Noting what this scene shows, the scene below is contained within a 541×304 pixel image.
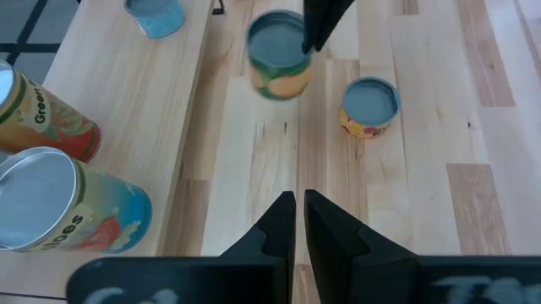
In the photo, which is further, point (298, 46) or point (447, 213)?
point (447, 213)

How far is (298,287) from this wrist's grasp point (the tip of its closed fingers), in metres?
0.20

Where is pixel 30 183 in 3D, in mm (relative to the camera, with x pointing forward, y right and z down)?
(187, -168, 20)

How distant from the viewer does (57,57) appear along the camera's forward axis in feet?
1.17

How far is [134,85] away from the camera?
12.92 inches

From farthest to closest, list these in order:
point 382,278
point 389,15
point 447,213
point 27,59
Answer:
point 27,59 → point 389,15 → point 447,213 → point 382,278

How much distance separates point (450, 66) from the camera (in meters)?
0.35

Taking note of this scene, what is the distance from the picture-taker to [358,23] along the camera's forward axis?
395 millimetres

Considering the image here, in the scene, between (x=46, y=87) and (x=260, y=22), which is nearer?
(x=260, y=22)

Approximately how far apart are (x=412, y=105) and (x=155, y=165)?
1.013 ft

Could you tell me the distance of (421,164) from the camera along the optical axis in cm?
30.7

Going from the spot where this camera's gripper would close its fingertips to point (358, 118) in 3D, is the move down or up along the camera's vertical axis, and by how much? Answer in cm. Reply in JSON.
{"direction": "up", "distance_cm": 6.0}

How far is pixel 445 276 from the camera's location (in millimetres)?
35

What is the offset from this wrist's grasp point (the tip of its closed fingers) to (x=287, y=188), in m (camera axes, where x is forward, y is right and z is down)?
(0.202, 0.007, 0.019)

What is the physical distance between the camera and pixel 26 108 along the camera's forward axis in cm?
22.0

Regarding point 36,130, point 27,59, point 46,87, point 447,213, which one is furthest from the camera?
point 27,59

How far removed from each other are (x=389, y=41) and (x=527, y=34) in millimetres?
178

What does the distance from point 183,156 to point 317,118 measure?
0.565 ft

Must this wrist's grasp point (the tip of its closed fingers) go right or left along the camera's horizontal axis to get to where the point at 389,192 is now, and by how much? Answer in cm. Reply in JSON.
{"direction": "right", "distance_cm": 11.7}

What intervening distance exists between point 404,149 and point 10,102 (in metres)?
0.37

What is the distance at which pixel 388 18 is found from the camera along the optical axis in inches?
15.49

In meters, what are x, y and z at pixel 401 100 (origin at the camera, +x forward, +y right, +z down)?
(0.341, 0.161, -0.069)

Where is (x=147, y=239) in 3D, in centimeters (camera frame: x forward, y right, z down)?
(25.8, -11.9, 8.0)

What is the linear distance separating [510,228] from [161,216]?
0.35 meters

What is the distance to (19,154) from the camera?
0.19 metres

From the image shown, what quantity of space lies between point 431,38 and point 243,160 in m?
0.31

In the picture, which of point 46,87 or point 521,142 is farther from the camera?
point 46,87
